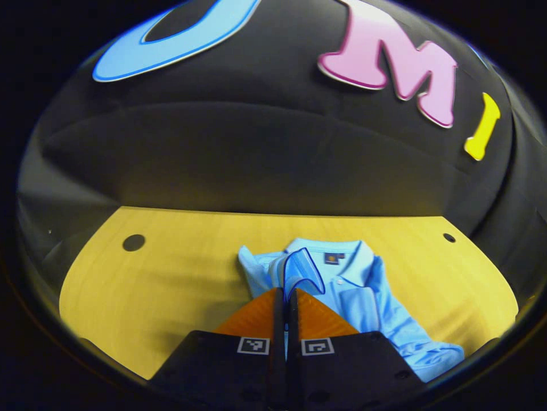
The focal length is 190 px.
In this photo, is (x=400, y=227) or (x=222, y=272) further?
(x=400, y=227)

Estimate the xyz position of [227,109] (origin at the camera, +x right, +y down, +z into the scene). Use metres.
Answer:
(-0.069, -0.157, 0.224)

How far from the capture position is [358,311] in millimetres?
186

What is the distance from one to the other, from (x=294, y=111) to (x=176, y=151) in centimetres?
20.5

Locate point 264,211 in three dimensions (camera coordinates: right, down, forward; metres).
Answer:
(-0.020, 0.015, 0.401)

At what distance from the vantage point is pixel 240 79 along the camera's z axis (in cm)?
19.1

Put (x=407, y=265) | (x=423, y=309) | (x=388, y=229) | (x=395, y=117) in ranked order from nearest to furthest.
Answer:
1. (x=423, y=309)
2. (x=395, y=117)
3. (x=407, y=265)
4. (x=388, y=229)

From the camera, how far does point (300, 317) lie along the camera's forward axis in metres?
0.089

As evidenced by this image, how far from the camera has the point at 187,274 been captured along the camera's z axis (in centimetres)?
24.2

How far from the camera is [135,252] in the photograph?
0.255m

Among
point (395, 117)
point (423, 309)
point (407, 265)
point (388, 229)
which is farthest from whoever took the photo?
point (388, 229)

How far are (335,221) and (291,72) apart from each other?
36.6 centimetres

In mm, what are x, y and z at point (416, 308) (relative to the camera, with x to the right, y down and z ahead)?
(229, 192, 181)

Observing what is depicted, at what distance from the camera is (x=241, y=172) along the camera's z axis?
31.7 cm

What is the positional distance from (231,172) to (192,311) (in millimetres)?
261

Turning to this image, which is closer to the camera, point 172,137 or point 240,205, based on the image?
point 172,137

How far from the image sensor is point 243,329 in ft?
0.247

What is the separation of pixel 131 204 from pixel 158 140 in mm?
225

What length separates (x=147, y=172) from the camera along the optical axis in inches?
11.46

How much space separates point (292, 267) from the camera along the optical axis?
0.519ft

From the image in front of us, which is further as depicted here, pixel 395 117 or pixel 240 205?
pixel 240 205

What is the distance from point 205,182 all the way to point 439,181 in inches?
22.78

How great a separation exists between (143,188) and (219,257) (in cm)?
23.8
